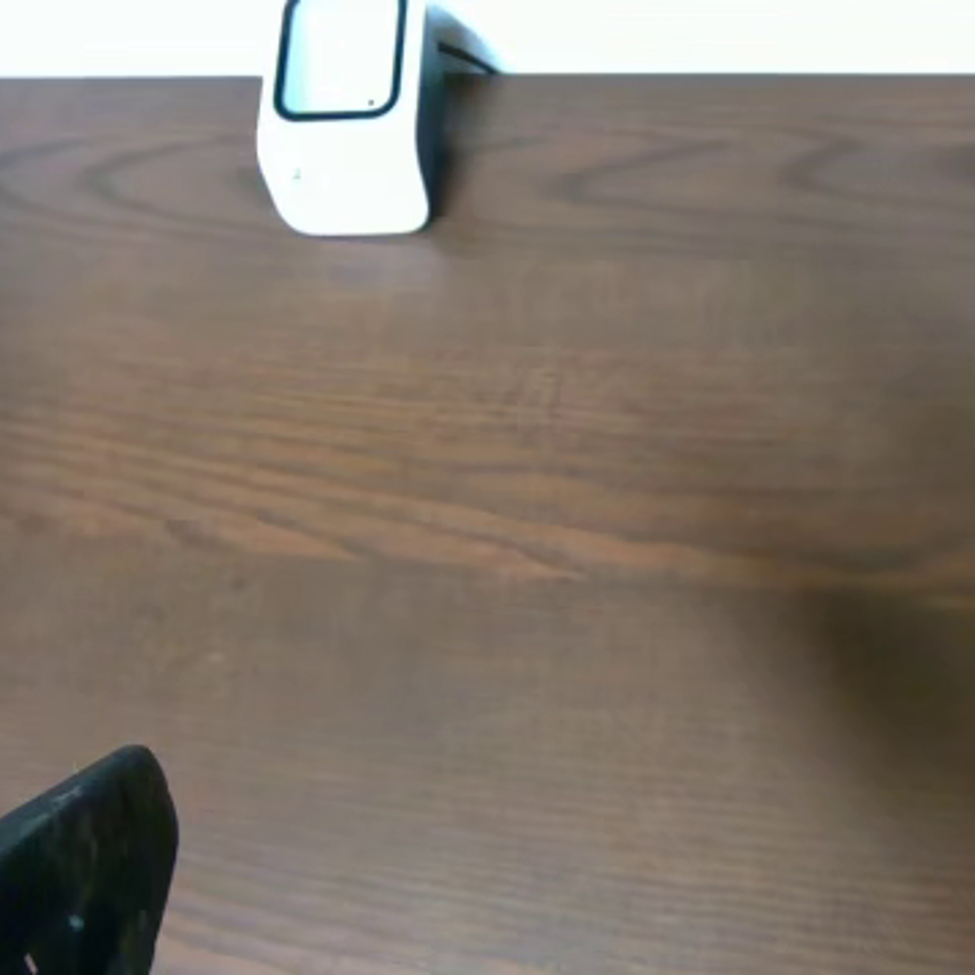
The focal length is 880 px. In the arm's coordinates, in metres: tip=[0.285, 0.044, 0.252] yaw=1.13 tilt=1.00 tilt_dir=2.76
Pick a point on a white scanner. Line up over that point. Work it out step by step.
White scanner: pixel (348, 136)
Spot straight below the gripper: (660, 968)
Error right in the picture ≈ -0.149 m
Error up in the picture ≈ 0.376 m
Picture right, in the arm's axes = (cos(yaw), sin(yaw)) = (cos(1.13), sin(1.13)) = (0.427, 0.904)
Picture up, in the arm's axes = (-sin(yaw), cos(yaw)) = (-0.904, 0.427)
Move = error right × picture right + error up × picture up = -0.149 × (0.427, 0.904) + 0.376 × (-0.904, 0.427) = (-0.404, 0.026) m
New position = tip + move = (0.285, 0.044) + (-0.404, 0.026) = (-0.119, 0.070) m
Length of the move = √((-0.404)² + 0.026²) = 0.405 m
Lined up already (within 0.02 m)? 0.405 ≥ 0.02, so no
